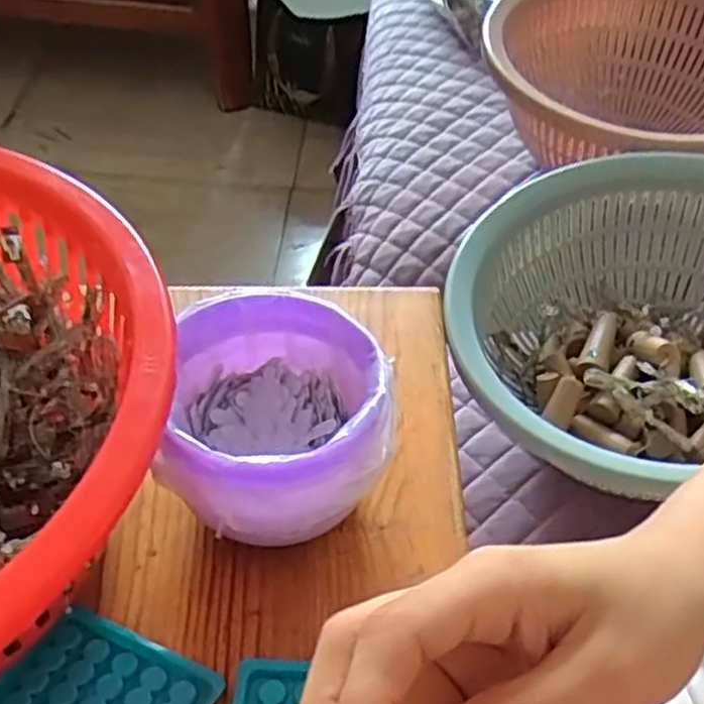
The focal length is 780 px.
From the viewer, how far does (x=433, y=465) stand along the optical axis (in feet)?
1.408

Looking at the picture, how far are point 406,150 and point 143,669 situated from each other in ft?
2.026

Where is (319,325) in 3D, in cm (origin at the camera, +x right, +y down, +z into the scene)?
(-1.5, -1.1, 39.8)

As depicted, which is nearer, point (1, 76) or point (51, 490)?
point (51, 490)

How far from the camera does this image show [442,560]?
1.270 feet

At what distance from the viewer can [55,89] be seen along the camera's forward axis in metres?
1.699

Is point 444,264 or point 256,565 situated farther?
point 444,264

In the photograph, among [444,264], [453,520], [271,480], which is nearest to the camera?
[271,480]

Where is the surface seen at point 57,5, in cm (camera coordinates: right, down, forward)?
(-53.1, -61.7, 160.6)

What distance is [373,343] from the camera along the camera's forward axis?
14.44 inches

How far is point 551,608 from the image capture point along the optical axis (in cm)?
18.9

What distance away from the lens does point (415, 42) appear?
0.987 m

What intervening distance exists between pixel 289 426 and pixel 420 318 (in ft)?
0.483

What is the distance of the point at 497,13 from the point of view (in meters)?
0.727

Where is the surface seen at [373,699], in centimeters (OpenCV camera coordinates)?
(0.5, 7.7, 16.3)

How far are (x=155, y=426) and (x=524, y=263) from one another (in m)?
0.368

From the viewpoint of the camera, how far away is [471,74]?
0.904 metres

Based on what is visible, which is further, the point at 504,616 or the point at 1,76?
the point at 1,76

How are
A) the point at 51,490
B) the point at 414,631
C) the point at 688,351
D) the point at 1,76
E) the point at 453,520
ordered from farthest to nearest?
1. the point at 1,76
2. the point at 688,351
3. the point at 453,520
4. the point at 51,490
5. the point at 414,631

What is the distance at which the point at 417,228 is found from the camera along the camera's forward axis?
0.755 meters

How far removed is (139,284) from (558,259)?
364 millimetres

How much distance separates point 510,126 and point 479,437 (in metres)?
0.381

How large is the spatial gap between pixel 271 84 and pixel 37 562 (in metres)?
1.496
